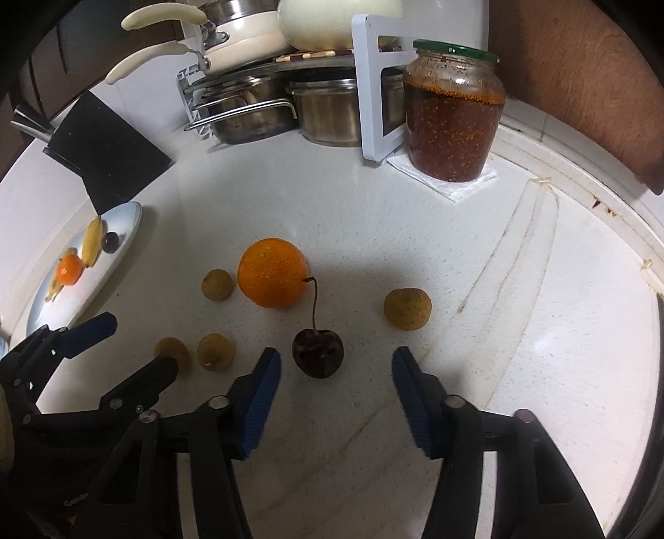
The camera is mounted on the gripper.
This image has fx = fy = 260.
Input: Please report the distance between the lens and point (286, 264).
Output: roughly 15.1 cm
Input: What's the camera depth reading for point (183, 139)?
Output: roughly 41.1 cm
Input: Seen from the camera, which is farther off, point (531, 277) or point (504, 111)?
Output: point (504, 111)
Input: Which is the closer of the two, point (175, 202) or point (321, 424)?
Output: point (321, 424)
